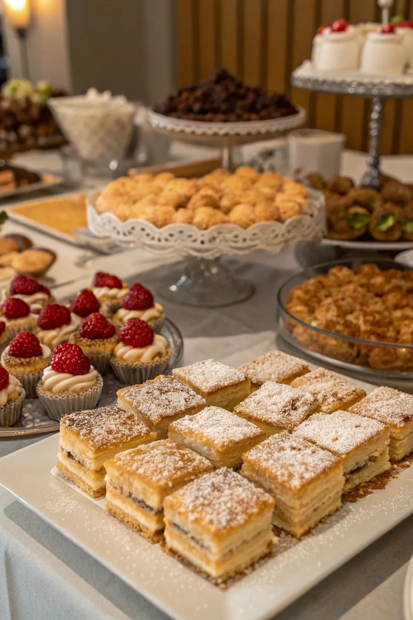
**Question:** Which is closest to the camera between the white pedestal cake stand at column 207, row 249 and the paper cupcake liner at column 69, row 401?
**Answer:** The paper cupcake liner, it seems.

**Question:** What's the biggest dimension of the white pedestal cake stand at column 207, row 249? Answer in mm.
**Answer:** It comes to about 263 millimeters.

**Question:** Estimate the actual length of the paper cupcake liner at column 69, row 401. Answer in mm.
**Answer:** Roughly 57 millimeters at its longest.

**Question:** Tell me how wide the muffin at column 69, row 382 is. Answer in mm.
**Answer:** 60 millimeters or so.

